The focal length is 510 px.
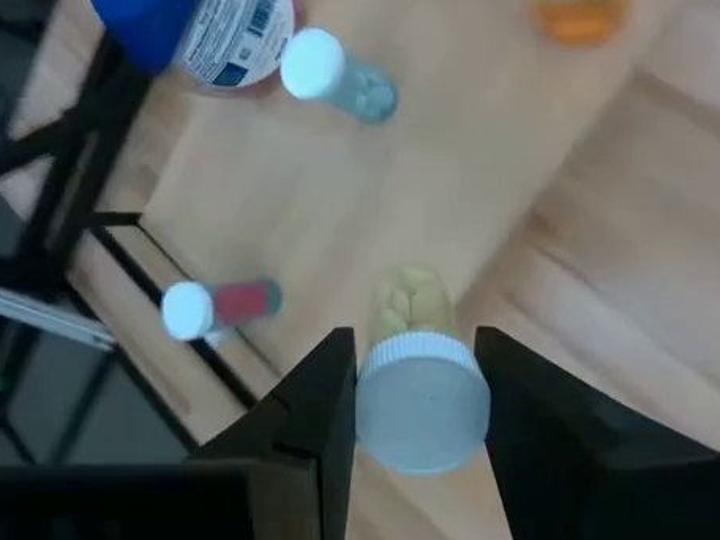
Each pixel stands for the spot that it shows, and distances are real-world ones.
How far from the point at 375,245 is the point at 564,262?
16.1 cm

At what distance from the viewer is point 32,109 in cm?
62.9

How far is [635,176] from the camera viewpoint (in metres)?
0.322

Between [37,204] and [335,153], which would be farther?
[37,204]

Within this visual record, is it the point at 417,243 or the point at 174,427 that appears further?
the point at 174,427

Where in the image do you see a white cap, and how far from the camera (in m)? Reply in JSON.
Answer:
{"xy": [420, 401], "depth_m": 0.088}

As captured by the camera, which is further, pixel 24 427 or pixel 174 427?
pixel 24 427

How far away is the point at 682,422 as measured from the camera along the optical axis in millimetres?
315

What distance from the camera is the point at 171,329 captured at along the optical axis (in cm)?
24.0

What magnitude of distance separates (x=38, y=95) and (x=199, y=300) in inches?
21.43

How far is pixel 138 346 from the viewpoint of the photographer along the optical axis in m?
0.566

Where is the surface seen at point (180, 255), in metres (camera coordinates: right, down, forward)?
(-0.110, -0.009, 0.319)

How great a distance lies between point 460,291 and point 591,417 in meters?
0.171

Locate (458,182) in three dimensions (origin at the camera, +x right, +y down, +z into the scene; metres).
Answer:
(0.045, -0.040, 0.232)

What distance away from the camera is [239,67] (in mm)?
247

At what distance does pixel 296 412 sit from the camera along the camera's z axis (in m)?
0.069

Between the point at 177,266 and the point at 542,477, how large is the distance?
0.938 ft

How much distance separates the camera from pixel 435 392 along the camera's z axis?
0.287 ft
